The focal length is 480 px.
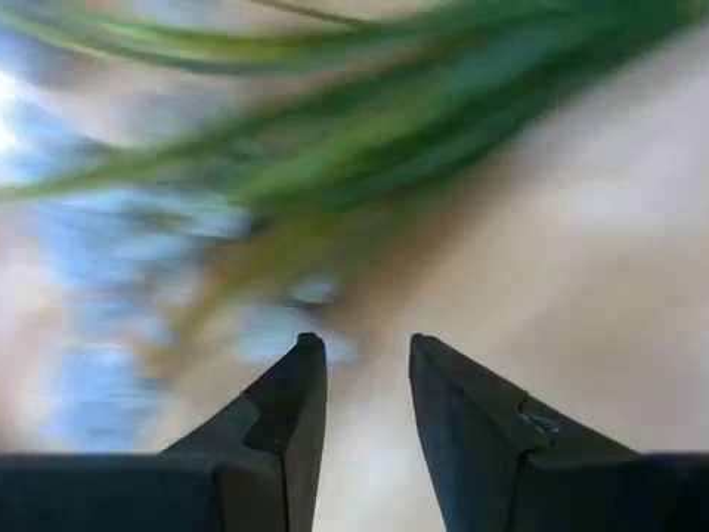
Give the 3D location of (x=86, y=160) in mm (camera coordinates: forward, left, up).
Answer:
(140, 82, 32)

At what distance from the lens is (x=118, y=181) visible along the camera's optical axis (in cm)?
13.9

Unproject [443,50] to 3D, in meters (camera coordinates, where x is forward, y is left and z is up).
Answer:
(0.113, -0.021, 0.050)

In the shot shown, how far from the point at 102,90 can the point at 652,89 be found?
5.79 inches

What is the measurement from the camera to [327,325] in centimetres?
14.1

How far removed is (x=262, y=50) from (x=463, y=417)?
0.102m

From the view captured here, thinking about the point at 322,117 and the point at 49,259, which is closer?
the point at 322,117

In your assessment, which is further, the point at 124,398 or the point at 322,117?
the point at 124,398

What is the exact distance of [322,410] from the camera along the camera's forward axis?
90 mm

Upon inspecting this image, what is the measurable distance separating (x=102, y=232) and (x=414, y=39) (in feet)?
0.348

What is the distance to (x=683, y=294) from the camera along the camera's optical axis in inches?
5.05

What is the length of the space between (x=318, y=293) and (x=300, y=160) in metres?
0.038

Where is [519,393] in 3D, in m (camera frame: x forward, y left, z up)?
(0.077, -0.026, -0.020)

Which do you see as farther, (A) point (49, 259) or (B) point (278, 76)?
(A) point (49, 259)

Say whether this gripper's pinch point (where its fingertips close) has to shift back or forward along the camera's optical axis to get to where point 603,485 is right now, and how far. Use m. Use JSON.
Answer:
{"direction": "back", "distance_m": 0.066}

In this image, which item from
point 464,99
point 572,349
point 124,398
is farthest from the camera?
point 124,398

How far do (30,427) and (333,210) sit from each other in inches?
5.71

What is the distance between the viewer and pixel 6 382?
0.168 metres

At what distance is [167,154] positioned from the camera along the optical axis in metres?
0.134

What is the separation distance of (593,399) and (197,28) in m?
0.150

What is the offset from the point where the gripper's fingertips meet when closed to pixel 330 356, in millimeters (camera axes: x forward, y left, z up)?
(36, 11, -8)

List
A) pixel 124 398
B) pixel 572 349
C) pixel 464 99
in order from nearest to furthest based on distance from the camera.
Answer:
pixel 464 99 → pixel 572 349 → pixel 124 398

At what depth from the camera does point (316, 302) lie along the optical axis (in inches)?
5.43

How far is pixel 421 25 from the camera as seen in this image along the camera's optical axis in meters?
0.115

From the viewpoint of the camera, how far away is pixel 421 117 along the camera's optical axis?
116mm

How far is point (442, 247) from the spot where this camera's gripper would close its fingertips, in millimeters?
41

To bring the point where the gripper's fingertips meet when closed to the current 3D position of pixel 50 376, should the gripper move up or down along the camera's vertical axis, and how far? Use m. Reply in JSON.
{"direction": "down", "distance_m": 0.019}
